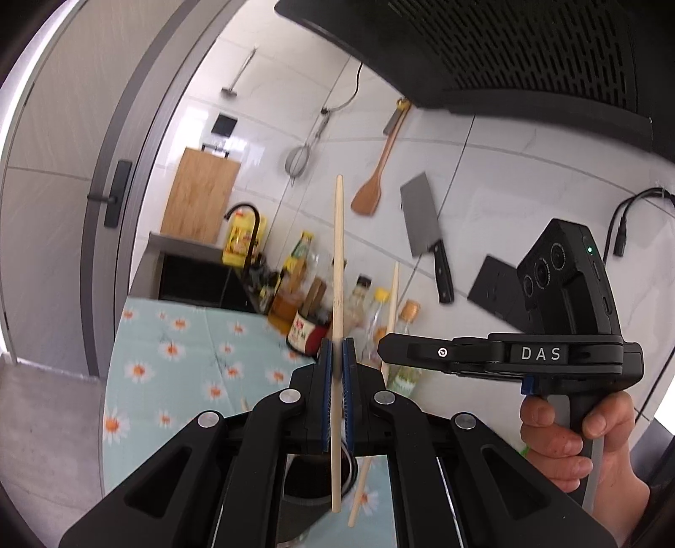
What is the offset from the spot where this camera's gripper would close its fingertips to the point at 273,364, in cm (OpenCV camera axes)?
(-14.6, 14.9, 42.0)

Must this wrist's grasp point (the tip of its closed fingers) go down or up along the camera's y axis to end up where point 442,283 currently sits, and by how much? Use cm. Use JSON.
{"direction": "up", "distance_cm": 3.3}

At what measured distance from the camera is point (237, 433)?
0.07m

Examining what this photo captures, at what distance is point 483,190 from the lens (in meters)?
0.42

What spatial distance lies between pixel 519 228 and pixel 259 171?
3.245 feet

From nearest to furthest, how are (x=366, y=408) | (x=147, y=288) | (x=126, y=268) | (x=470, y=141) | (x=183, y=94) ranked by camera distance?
(x=366, y=408) → (x=470, y=141) → (x=147, y=288) → (x=183, y=94) → (x=126, y=268)

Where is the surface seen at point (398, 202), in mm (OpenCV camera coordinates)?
(143, -191, 591)

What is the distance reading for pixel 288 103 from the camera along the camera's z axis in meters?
0.92

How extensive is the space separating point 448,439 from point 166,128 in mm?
1154

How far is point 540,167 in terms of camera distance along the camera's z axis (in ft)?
1.09

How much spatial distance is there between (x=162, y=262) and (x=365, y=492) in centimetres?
89.6

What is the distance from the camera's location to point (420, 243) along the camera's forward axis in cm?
51.5

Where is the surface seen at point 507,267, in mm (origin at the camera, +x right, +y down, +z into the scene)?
(283, -25, 372)

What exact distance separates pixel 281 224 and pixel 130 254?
2.258 ft

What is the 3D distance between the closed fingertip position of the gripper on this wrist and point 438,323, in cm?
38.9

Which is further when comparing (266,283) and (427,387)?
(266,283)

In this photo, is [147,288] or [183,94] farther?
[183,94]

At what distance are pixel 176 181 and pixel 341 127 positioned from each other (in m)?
0.67

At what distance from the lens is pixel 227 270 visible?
101.8cm

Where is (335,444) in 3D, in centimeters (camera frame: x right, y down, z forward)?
(-0.2, 8.5, 11.7)

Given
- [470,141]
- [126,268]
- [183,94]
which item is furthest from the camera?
[126,268]

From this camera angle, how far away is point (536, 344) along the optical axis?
92 mm

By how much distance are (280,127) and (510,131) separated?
0.91 metres

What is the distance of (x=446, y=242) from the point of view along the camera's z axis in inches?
18.87

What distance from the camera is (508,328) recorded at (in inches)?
14.15

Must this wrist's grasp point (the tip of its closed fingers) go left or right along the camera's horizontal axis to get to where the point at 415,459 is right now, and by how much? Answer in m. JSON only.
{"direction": "right", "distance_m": 0.019}

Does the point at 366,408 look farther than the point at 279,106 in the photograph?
No
